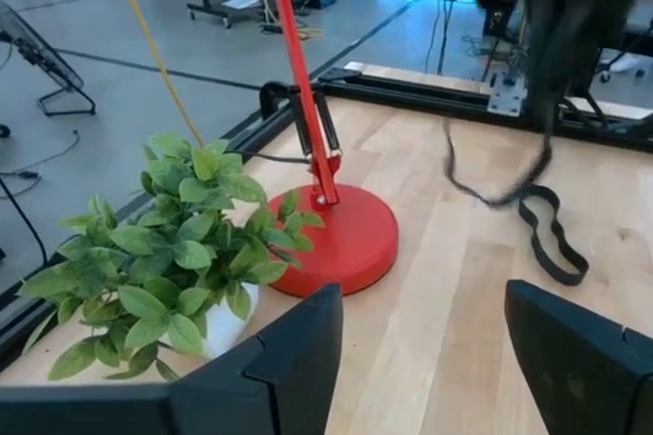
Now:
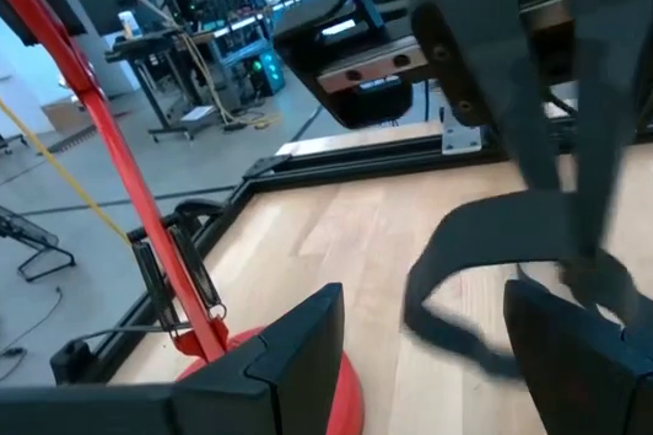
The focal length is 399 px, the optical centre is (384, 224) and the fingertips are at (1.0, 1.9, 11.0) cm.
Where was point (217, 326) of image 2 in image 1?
[333, 162]
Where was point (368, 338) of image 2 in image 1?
[406, 214]
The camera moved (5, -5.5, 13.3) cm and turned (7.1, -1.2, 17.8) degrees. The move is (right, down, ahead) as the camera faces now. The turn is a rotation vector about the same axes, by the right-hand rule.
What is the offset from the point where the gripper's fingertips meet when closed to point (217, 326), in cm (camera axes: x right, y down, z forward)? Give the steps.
Same point in image 1: (333, 162)
Lens distortion: small
Corrected for the turn = (333, 162) rotated by (-7.1, 1.2, -17.8) degrees = (333, 228)
Shift in x = 333 - 217 = 116 px
Pixels from centre = 333 - 384 = -51 px
Depth = (focal length · move right - pixels from centre · move ahead) / shift = (399 · 5 - (-51) · 13.3) / 116 = (1995 - (-678.3)) / 116 = 2673.3 / 116 = 23.0 cm
Right of the camera = (x - centre x) · depth / focal length = (217 - 384) · 23.0 / 399 = -9.6 cm
Down from the camera = (y - centre y) · depth / focal length = (326 - 224) · 23.0 / 399 = 5.9 cm
From the fingertips = (right, down, depth) - fingertips = (-9.6, 5.9, 23.0) - (1.0, 1.9, 11.0) = (-10.6, 4.0, 12.0) cm
Is that point where the fingertips would close? no
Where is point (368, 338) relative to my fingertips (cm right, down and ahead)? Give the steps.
Same point in image 1: (406, 214)
Lens distortion: small
Corrected for the turn = (406, 214) rotated by (-7.1, 1.2, -17.8) degrees = (418, 255)
Shift in y = 255 - 338 = -83 px
Pixels from centre = 255 - 224 = 31 px
Depth = (focal length · move down - pixels from centre · move ahead) / shift = (399 · (-5.5) - 31 · 13.3) / (-83) = (-2194.5 - 412.3) / (-83) = -2606.8 / (-83) = 31.4 cm
Right of the camera = (x - centre x) · depth / focal length = (368 - 384) · 31.4 / 399 = -1.3 cm
Down from the camera = (y - centre y) · depth / focal length = (338 - 224) · 31.4 / 399 = 9.0 cm
From the fingertips = (right, down, depth) - fingertips = (-1.3, 9.0, 31.4) - (1.0, 1.9, 11.0) = (-2.3, 7.1, 20.4) cm
Is that point where the fingertips would close? no
